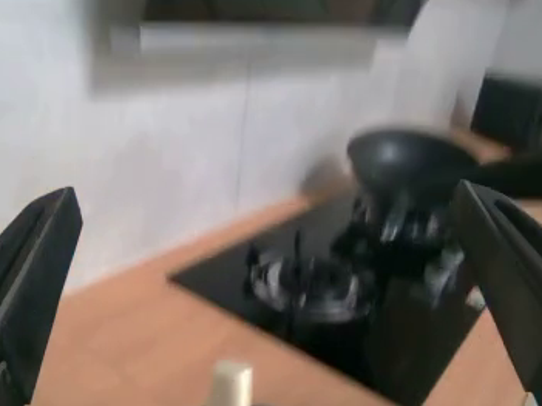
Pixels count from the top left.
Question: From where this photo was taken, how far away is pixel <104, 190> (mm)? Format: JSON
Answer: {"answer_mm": 721}

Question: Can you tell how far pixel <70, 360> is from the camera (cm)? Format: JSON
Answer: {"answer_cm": 58.9}

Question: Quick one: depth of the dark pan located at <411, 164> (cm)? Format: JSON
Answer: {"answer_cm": 119.3}

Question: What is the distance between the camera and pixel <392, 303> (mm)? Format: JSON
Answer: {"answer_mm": 823}

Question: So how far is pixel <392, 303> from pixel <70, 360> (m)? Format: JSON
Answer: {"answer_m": 0.500}

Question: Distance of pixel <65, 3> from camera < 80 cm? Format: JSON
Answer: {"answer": true}

